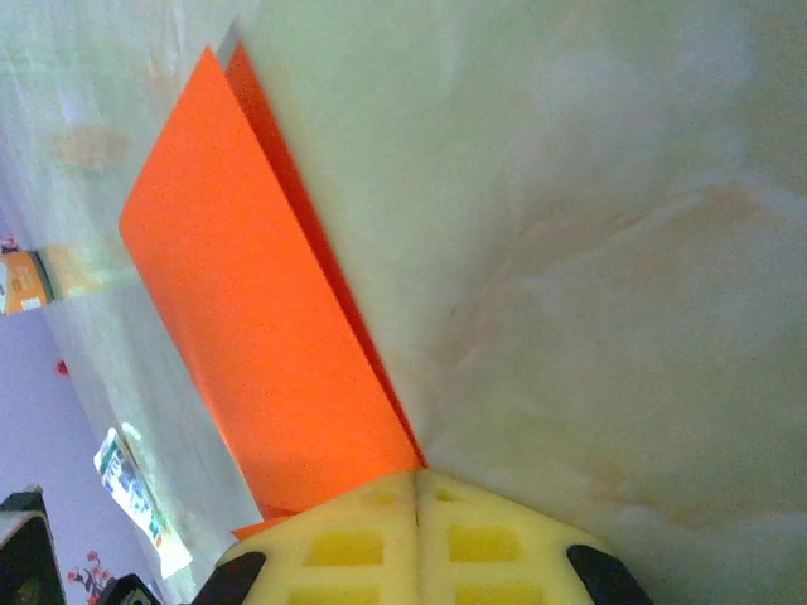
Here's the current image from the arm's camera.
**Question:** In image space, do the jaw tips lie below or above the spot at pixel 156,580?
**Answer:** above

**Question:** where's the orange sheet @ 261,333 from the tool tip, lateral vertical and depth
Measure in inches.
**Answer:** 1.4 inches left, 0.6 inches up and 1.3 inches forward

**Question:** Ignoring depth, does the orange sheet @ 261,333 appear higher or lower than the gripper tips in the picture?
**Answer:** higher

